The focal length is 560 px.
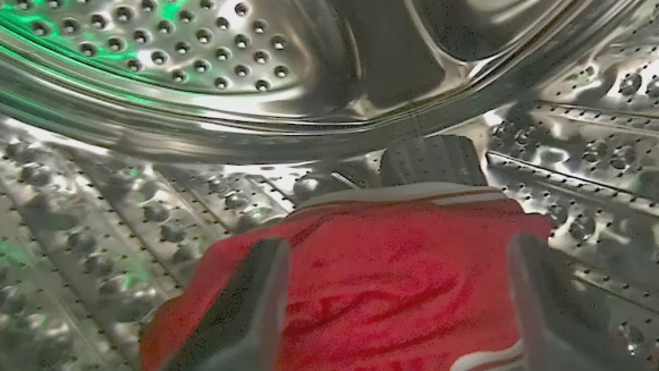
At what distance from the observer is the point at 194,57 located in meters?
0.394

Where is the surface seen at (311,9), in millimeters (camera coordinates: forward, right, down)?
(371, -11, -112)

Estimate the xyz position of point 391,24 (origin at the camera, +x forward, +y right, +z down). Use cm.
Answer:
(37.4, 4.1, -10.6)

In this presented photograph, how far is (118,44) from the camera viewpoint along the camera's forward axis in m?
0.384

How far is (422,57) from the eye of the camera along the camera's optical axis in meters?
0.390

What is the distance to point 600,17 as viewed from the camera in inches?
13.71

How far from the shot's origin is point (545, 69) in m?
0.372

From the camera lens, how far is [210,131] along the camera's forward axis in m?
0.407

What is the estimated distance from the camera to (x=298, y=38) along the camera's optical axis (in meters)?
0.384

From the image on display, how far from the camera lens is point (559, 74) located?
36.6cm

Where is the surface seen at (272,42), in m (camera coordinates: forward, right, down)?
(0.387, -0.037, -0.094)

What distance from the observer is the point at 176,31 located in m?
0.382
